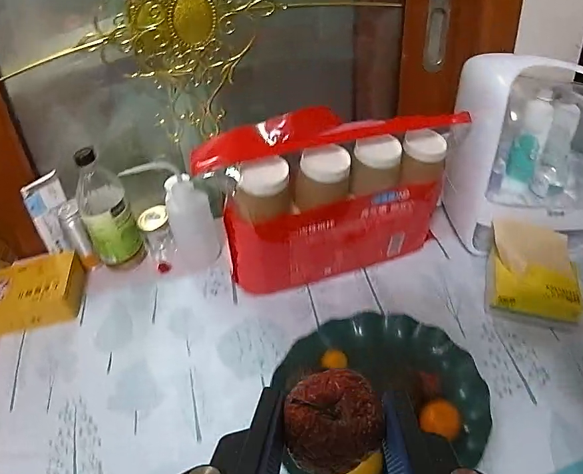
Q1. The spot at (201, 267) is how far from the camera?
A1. Estimated at 0.594 m.

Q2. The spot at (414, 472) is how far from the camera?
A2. Estimated at 0.072 m.

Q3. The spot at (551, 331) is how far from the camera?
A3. Estimated at 0.463 m.

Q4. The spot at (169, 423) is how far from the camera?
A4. Estimated at 0.414 m.

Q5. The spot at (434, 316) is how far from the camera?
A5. Estimated at 0.499 m.

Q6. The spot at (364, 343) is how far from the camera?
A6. Estimated at 0.465 m.

